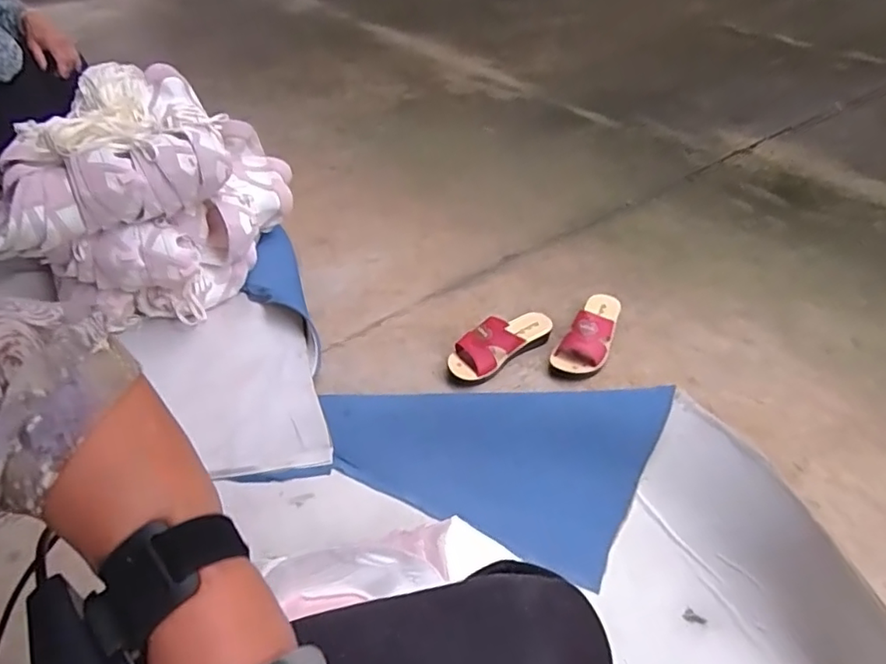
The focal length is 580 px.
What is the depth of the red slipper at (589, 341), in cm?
108.5
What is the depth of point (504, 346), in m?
1.044
